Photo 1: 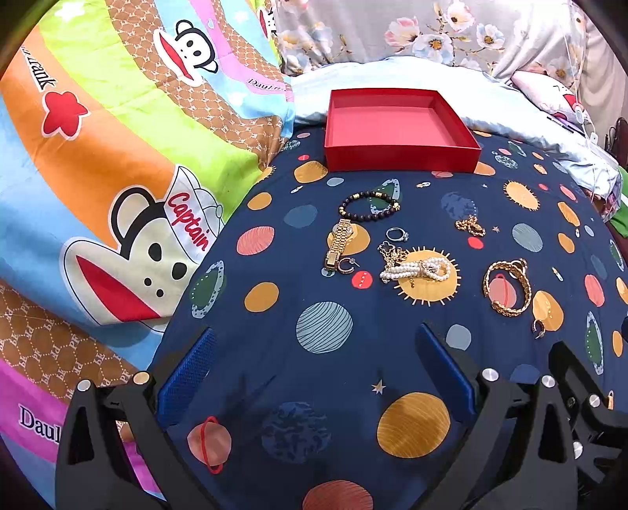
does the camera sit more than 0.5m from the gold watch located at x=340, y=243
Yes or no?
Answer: no
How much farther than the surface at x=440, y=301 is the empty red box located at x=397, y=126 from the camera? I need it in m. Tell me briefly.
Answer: About 0.21m.
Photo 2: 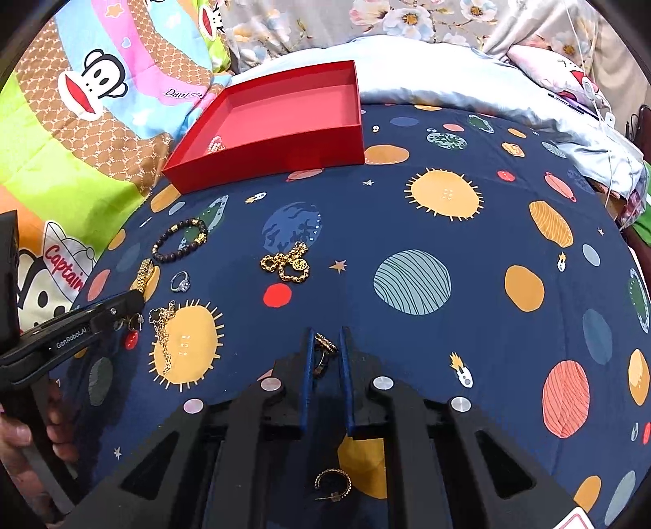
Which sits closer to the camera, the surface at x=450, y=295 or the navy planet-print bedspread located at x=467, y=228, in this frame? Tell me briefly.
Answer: The surface at x=450, y=295 is nearer.
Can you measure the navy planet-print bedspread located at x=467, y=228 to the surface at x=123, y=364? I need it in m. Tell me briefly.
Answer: Best guess: 0.30m.
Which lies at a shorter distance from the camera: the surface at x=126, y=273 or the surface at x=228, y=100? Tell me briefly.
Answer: Going with the surface at x=126, y=273.
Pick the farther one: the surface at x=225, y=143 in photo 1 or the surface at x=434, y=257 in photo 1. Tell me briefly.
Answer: The surface at x=225, y=143 in photo 1 is more distant.
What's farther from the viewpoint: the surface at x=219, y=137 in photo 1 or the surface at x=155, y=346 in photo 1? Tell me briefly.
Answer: It's the surface at x=219, y=137 in photo 1.
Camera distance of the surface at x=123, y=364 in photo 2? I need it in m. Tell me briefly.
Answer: Maybe 0.15m.
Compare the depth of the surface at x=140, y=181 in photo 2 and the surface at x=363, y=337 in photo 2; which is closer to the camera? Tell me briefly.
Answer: The surface at x=363, y=337 in photo 2, I think.
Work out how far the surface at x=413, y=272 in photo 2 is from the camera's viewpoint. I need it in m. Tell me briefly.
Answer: Roughly 0.16m from the viewpoint.
